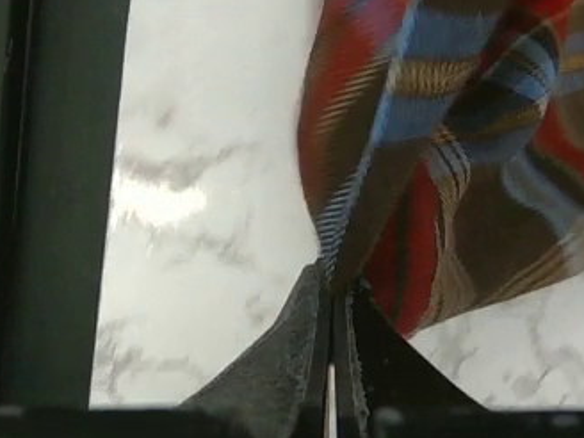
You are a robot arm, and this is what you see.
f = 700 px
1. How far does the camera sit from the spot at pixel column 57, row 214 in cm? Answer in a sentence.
It's roughly 26.8 centimeters from the lens.
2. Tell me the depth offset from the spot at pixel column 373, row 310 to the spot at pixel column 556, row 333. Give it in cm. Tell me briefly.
Roughly 16.7 centimeters farther from the camera.
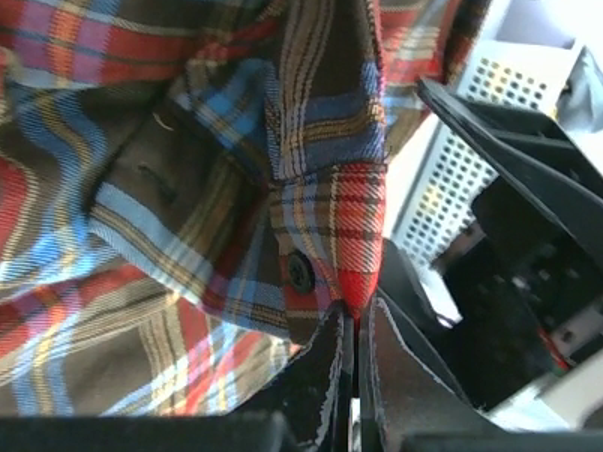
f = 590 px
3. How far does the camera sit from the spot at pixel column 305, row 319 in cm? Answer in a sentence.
It's roughly 17.9 centimeters from the lens.
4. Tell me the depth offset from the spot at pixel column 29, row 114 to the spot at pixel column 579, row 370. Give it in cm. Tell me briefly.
Roughly 8.0 centimeters farther from the camera.
